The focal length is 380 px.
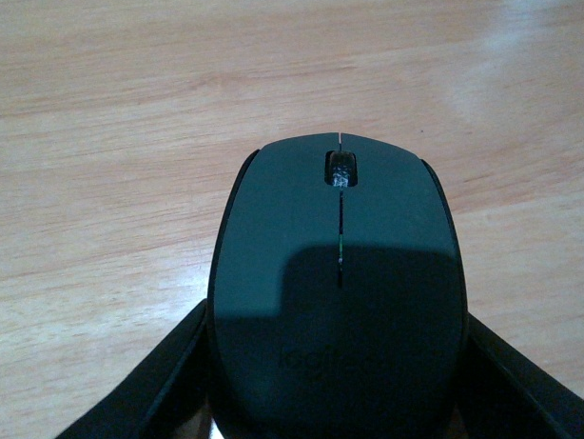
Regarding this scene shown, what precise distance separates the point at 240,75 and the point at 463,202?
0.290 feet

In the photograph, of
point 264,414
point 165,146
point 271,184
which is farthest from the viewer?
point 165,146

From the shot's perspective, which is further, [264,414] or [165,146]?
[165,146]

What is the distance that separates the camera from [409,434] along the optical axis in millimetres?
68

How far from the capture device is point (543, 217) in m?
0.114

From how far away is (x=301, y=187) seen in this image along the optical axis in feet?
0.297

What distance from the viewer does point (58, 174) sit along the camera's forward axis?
11.8 centimetres

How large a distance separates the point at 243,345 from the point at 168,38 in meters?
0.126

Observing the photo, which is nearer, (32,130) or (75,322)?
(75,322)

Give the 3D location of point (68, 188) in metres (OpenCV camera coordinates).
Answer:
(-0.069, -0.010, 0.116)

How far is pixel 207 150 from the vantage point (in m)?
0.123

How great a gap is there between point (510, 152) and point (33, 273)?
14.9 cm

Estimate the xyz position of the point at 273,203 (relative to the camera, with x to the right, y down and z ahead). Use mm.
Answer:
(-4, -4, 88)

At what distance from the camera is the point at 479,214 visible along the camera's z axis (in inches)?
4.48

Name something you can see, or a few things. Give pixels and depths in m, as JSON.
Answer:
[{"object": "mouse", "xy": [338, 279], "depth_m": 0.078}]

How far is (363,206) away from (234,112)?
0.065 m

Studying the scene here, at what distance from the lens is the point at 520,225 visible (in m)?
0.113

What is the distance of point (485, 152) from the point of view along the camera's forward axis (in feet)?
0.410
